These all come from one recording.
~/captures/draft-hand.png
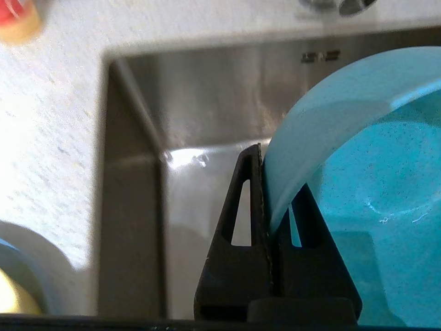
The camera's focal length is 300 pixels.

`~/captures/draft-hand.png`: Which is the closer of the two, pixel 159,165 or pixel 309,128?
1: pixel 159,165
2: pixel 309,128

2

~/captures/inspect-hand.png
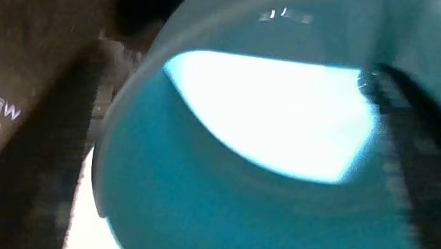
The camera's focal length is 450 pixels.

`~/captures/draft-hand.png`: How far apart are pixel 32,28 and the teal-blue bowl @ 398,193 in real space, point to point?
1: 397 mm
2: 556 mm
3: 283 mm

1

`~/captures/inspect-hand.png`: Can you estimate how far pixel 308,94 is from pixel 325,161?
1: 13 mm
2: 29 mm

2

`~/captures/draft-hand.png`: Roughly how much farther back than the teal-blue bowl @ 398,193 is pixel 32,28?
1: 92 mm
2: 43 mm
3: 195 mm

3

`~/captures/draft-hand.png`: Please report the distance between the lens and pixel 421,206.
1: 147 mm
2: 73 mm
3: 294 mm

1

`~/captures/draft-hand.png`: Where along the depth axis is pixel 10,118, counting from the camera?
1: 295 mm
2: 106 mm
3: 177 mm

1

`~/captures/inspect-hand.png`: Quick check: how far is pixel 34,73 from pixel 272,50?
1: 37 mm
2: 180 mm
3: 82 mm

3

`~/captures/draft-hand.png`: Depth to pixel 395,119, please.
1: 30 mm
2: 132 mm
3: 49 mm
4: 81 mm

2

